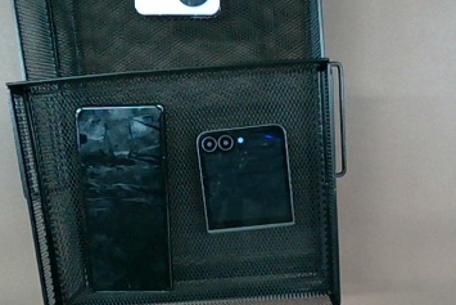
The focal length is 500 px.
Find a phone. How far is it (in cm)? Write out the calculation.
Pixel: (121, 139)
Endpoints: (119, 107), (128, 289)
Span in the image = √((128 - 119)² + (289 - 107)²) = 182 px
Real span ≈ 15.5 cm
Depth = focal length × real span / span in the image = 500 × 15.5 / 182 = 42.6 cm
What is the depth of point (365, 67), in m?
0.52
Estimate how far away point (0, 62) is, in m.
0.52
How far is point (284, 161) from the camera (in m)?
0.40
